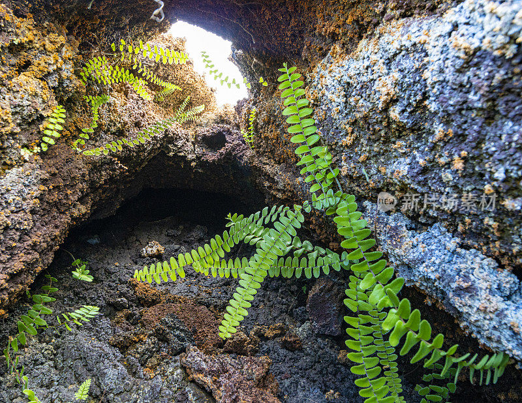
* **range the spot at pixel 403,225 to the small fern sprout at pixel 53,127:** 711 mm
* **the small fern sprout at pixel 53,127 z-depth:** 750 mm
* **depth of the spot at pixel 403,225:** 620 mm
